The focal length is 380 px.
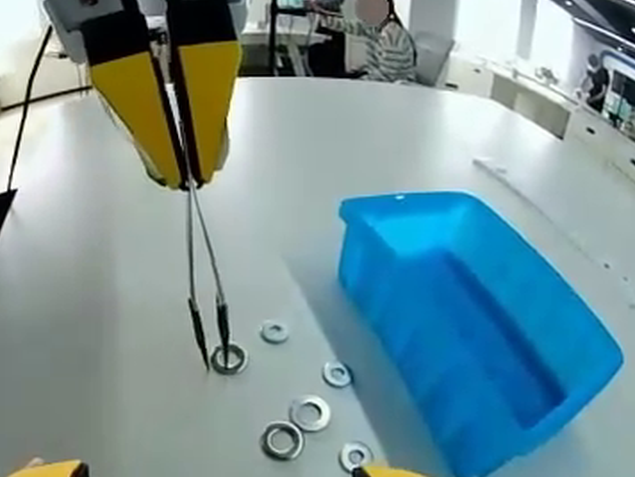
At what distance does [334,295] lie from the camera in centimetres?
23.5

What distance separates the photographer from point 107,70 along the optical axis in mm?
97

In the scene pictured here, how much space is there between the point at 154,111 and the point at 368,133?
0.44 meters

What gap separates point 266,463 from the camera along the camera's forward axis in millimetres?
140

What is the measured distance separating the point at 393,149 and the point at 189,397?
0.40 metres

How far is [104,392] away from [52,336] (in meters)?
0.06

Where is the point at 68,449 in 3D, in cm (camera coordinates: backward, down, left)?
(-12.1, 9.3, 10.8)

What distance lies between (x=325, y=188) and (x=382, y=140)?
0.19m

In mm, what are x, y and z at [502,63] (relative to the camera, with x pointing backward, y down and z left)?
(-4373, -2445, -2664)

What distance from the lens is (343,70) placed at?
2290 millimetres

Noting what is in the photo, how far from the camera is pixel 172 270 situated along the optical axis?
0.761 ft

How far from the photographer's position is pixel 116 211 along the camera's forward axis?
282mm

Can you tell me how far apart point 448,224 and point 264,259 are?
0.456 ft

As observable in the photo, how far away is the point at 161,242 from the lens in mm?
255

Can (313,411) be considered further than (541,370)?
No

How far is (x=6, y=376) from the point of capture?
0.14m

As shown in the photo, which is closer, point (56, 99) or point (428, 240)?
point (428, 240)

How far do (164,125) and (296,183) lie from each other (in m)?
0.25

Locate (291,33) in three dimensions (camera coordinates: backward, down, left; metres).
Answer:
(-1.967, -1.195, 0.079)

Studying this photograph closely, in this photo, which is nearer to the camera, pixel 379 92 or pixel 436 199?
pixel 436 199

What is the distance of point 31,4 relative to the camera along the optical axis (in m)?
2.59

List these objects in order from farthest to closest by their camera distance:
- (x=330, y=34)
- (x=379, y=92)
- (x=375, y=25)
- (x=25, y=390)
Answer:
1. (x=330, y=34)
2. (x=375, y=25)
3. (x=379, y=92)
4. (x=25, y=390)

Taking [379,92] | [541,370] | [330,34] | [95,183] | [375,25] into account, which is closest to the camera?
[541,370]
